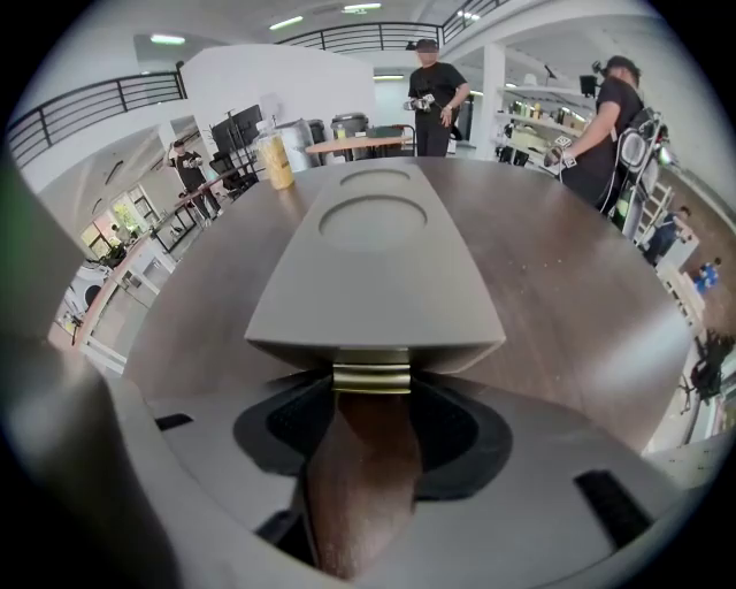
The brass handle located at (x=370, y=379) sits 8.9 cm from the camera.
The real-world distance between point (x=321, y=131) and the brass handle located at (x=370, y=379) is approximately 347.0 cm.
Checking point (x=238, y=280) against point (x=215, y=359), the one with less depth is point (x=215, y=359).
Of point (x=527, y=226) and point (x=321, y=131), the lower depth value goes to point (x=527, y=226).
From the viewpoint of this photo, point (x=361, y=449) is 9.7 cm away.
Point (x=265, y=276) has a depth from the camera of 21.4 cm.
